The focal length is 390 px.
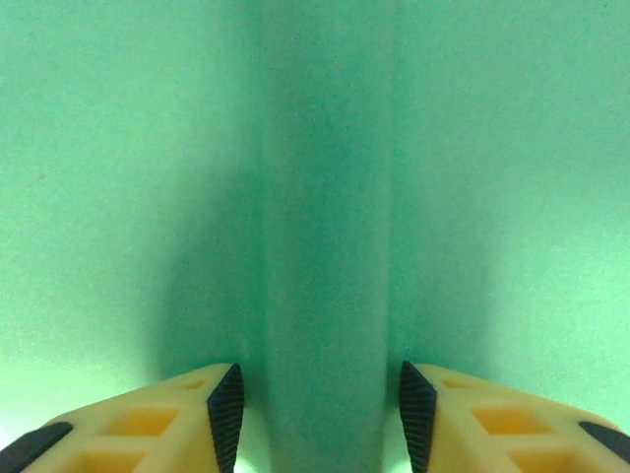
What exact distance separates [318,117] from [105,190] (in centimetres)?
5.2

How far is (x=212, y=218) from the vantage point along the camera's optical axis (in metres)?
0.090

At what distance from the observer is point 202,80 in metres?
0.086

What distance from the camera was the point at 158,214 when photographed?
0.090m

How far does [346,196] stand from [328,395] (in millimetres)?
46

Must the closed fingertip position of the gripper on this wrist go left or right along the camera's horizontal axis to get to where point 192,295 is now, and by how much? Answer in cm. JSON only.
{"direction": "left", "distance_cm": 3.1}

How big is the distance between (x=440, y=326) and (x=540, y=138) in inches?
1.95

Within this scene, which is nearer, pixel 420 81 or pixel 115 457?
pixel 115 457

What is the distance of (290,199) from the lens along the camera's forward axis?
0.274 ft

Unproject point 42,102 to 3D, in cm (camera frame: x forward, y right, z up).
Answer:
(8.7, -6.2, 3.1)

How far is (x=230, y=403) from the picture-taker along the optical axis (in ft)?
0.272

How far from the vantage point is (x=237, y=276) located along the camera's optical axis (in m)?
0.091

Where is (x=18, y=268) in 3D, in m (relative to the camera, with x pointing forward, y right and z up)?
(0.091, -0.071, -0.007)

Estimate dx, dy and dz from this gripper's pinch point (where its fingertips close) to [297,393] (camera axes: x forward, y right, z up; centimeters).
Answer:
(-0.4, -0.6, -0.1)

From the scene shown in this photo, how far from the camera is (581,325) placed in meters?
0.093

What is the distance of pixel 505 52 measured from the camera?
0.281 ft

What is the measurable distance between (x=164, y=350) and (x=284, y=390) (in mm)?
31

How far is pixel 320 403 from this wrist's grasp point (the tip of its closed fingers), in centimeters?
0.5

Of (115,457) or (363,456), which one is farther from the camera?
(363,456)

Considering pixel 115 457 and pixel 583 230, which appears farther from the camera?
pixel 583 230

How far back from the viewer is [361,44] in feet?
0.262

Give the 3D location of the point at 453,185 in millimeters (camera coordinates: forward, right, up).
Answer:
(89, 32, 13)

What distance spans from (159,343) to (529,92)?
105mm

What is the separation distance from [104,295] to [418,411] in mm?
76
